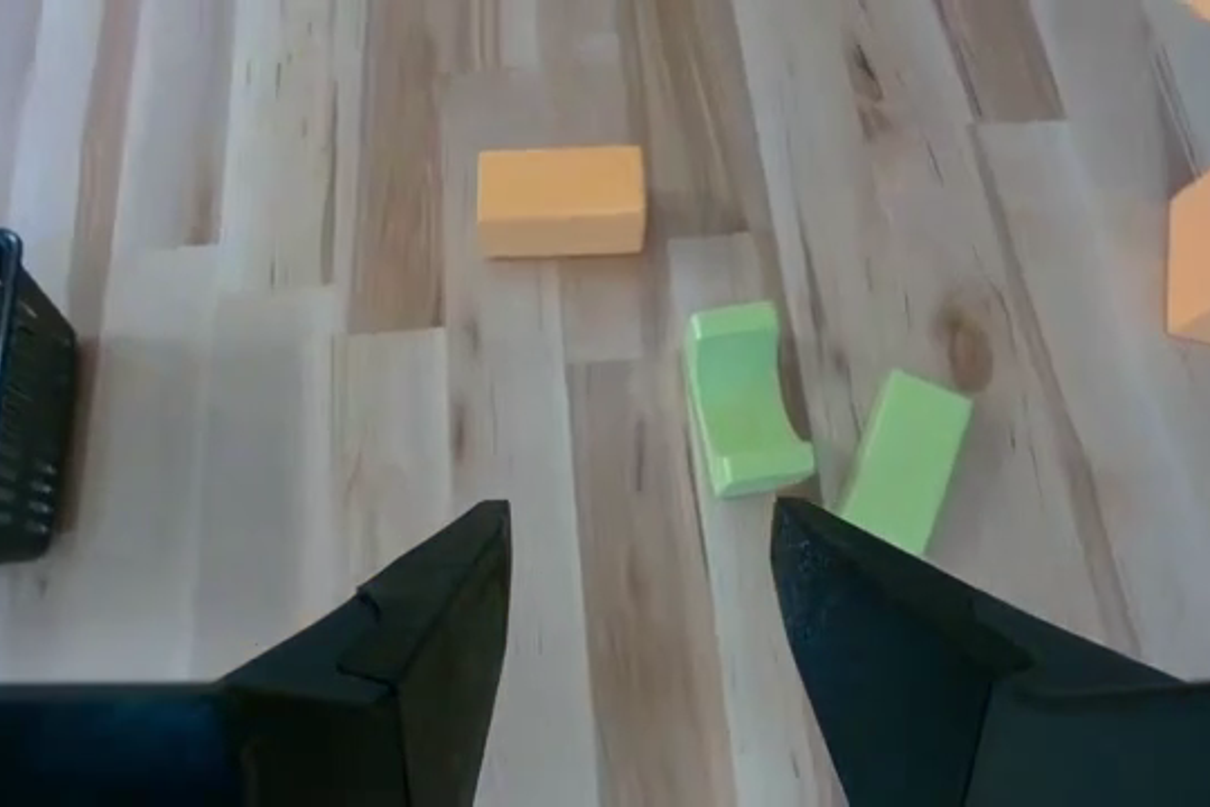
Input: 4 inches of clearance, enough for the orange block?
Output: yes
